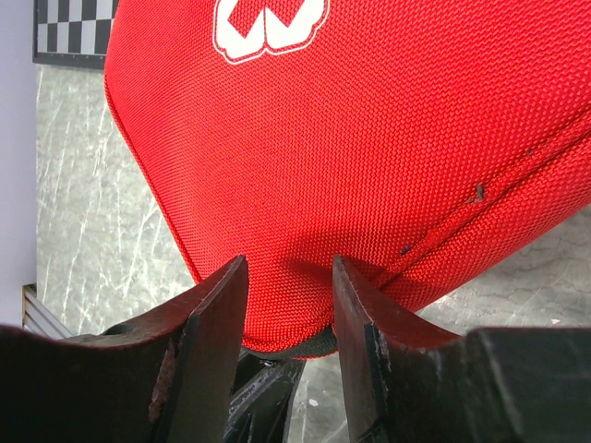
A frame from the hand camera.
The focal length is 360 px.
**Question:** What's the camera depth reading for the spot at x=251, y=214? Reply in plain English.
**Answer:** 15.7 cm or so.

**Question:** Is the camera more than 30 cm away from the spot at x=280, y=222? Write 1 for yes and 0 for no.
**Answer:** 0

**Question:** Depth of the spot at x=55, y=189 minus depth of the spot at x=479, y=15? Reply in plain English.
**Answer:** The gap is 44.1 cm.

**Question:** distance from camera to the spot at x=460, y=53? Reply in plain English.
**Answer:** The camera is 10.6 cm from the spot at x=460, y=53.

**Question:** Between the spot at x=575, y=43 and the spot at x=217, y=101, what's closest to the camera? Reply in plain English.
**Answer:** The spot at x=575, y=43 is in front.

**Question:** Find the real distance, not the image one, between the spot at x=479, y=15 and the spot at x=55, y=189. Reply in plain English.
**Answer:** About 61.2 cm, straight-line.

